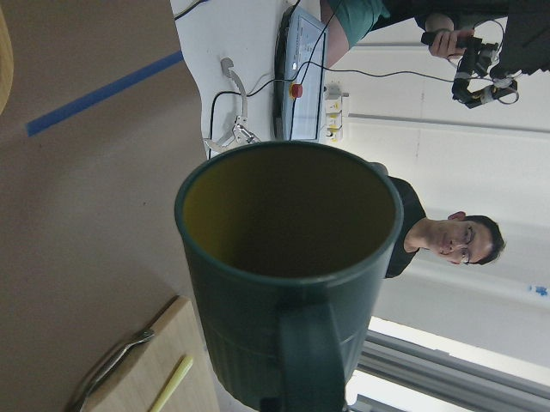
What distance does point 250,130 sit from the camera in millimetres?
829

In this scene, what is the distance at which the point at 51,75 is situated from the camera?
31.1 centimetres

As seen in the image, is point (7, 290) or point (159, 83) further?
point (159, 83)

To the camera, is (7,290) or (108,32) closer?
(7,290)

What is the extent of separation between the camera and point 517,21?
784 mm

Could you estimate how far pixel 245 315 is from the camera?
0.12m

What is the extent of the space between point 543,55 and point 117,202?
2.795ft

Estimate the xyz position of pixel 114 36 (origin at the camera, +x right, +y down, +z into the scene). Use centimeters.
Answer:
(-14.3, -15.3, 35.5)

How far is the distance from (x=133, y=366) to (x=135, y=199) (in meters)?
0.20

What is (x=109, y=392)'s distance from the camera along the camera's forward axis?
17.26 inches

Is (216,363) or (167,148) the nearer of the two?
(216,363)

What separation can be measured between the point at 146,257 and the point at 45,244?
0.439 ft

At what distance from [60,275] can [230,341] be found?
0.953 feet

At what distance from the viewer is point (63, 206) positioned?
0.35m

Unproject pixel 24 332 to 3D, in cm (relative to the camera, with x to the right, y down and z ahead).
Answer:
(-21.5, 10.7, 34.1)

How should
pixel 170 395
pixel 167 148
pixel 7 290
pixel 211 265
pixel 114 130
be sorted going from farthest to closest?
pixel 170 395 > pixel 167 148 > pixel 114 130 > pixel 7 290 > pixel 211 265

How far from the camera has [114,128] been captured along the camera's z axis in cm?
37.9

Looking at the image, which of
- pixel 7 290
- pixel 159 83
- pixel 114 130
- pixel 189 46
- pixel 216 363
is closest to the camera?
pixel 216 363

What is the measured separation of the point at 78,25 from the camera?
32.2 centimetres

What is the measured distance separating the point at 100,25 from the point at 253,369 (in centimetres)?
32.7

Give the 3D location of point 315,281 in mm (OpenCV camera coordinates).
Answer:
(11, 20, 109)

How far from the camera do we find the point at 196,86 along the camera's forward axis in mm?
471

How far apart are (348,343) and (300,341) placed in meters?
0.04
